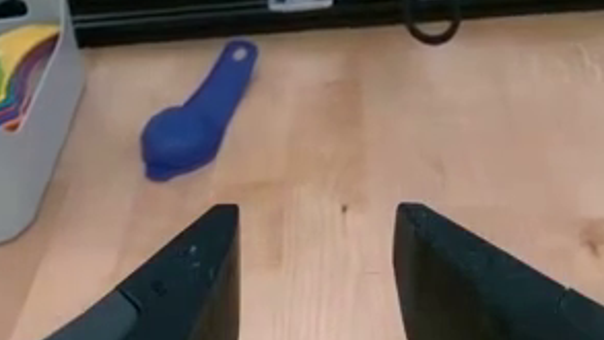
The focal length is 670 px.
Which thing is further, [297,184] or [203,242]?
[297,184]

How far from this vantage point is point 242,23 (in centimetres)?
52.2

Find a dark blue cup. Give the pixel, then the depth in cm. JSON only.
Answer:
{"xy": [194, 124], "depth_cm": 42.6}

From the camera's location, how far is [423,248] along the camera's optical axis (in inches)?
3.57

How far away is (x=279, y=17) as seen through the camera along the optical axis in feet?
1.699

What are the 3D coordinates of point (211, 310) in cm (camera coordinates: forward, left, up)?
(8.0, 1.1, -1.7)

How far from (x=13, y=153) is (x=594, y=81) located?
0.365 metres

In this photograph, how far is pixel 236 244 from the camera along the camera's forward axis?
0.325 feet

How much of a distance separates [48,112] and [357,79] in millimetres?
211

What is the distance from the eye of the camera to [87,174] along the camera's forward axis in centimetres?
42.9

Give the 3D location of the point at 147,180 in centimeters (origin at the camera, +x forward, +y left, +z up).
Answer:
(42.1, 9.9, -0.6)

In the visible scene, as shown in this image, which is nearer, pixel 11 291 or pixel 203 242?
pixel 203 242

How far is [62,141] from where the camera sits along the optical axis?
17.54 inches

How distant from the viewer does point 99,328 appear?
0.220 ft

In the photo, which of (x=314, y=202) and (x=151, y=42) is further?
(x=151, y=42)

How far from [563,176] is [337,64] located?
0.177 meters

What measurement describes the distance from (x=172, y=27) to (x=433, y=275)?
472 mm

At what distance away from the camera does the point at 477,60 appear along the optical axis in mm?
474
